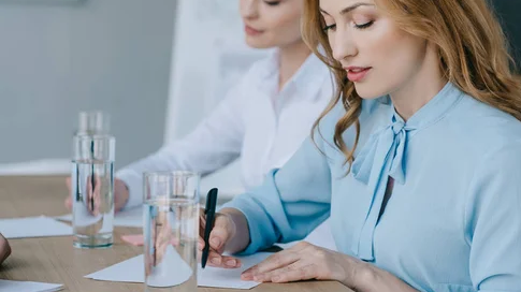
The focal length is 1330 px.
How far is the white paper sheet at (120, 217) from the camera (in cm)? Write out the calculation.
Endpoints: (56, 218), (142, 217)
Real size ≈ 14.7 cm
Size in the image = √((142 - 56)² + (218 - 217)²) = 86 px
Distance = focal length × real size / size in the image = 1330 × 14.7 / 86 = 227.3 cm
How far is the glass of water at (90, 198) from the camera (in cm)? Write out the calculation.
Endpoints: (94, 134), (92, 247)
Real size ≈ 16.8 cm
Size in the image = √((94 - 92)² + (247 - 134)²) = 113 px
Distance = focal length × real size / size in the image = 1330 × 16.8 / 113 = 197.7 cm
